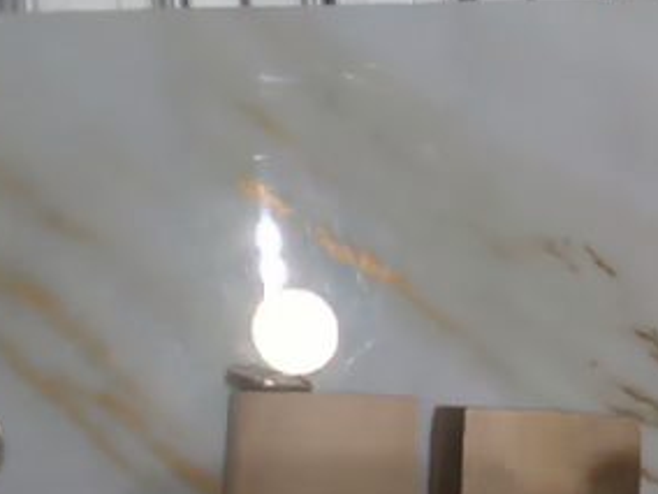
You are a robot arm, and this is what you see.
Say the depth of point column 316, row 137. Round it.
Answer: 0.32 meters.
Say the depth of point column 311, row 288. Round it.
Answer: 0.32 meters.
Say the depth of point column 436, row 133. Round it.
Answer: 0.33 meters.
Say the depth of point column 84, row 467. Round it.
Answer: 0.30 meters.
